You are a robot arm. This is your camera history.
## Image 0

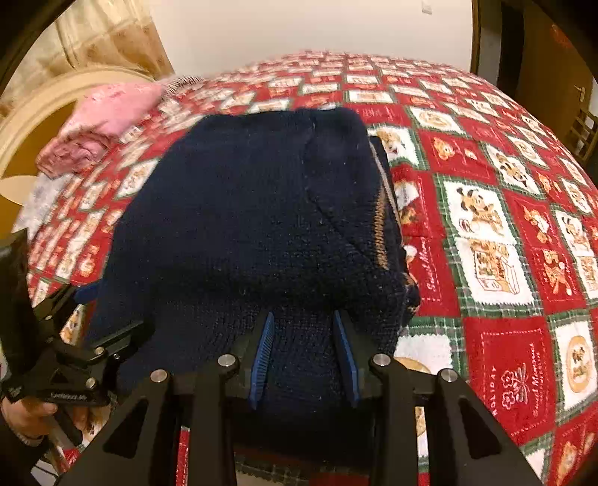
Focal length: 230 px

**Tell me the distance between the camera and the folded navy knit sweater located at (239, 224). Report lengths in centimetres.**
13.4 cm

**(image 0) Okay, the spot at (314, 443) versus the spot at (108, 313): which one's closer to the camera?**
the spot at (314, 443)

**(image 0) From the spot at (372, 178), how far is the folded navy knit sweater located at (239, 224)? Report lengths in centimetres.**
8.7 cm

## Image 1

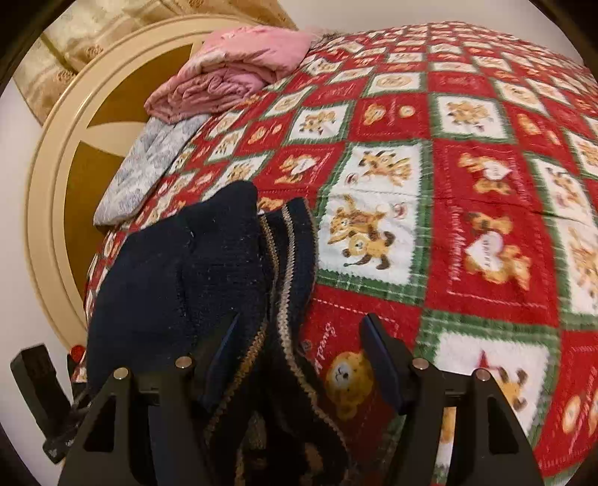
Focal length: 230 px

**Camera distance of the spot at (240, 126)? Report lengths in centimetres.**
38.4 cm

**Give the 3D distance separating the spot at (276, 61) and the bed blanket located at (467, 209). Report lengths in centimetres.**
58.4 cm

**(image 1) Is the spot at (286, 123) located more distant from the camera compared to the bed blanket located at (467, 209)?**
yes

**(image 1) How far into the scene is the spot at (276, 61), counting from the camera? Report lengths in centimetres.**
42.4 cm

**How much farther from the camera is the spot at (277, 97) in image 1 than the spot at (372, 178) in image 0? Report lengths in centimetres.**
23.6 cm

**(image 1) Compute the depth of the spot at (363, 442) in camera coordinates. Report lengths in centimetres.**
8.7 cm

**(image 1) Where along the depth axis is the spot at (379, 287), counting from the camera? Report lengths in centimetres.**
12.8 cm

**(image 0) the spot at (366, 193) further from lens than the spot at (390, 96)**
no

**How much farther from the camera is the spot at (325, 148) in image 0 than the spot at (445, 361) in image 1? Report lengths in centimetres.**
6.5 cm

